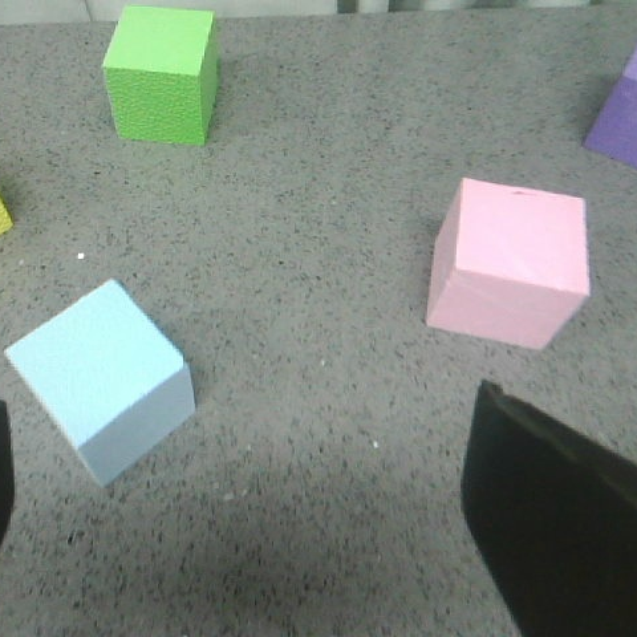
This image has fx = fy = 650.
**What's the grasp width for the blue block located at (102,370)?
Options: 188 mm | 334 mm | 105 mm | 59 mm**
59 mm

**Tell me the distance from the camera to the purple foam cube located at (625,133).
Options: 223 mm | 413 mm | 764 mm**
413 mm

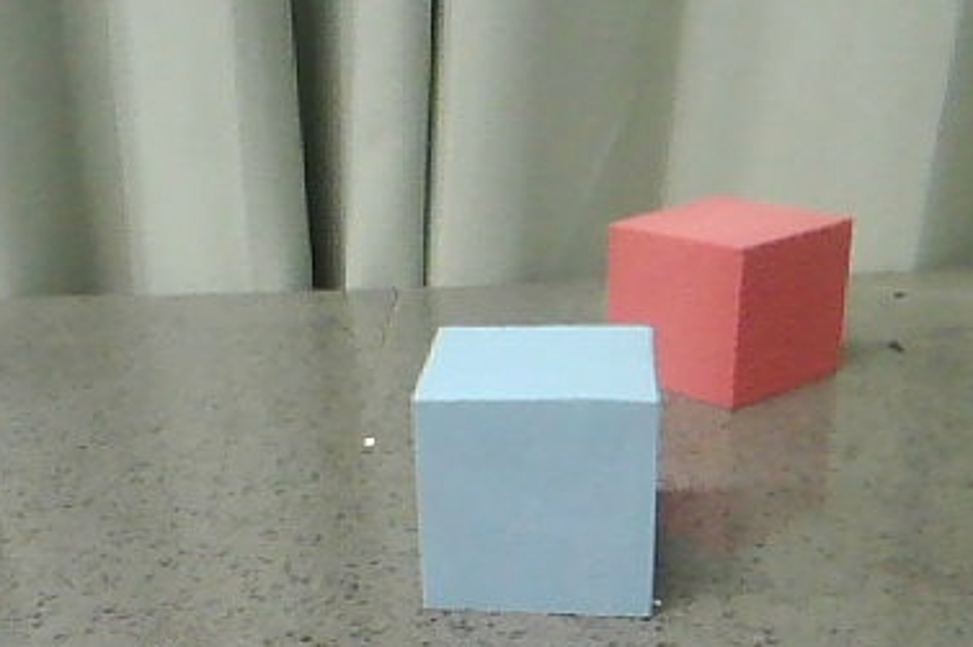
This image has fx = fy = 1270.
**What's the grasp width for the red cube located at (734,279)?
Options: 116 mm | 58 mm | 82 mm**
82 mm

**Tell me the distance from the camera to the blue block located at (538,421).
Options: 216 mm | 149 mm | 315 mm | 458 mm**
315 mm

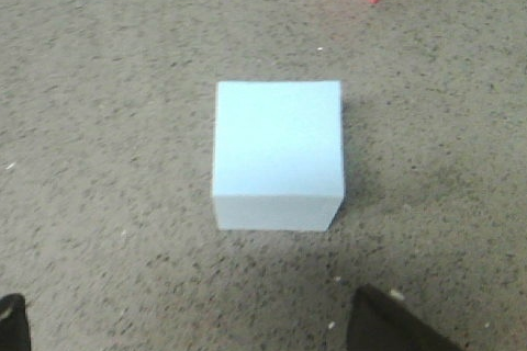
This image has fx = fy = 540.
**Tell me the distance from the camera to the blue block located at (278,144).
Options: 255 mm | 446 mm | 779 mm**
255 mm

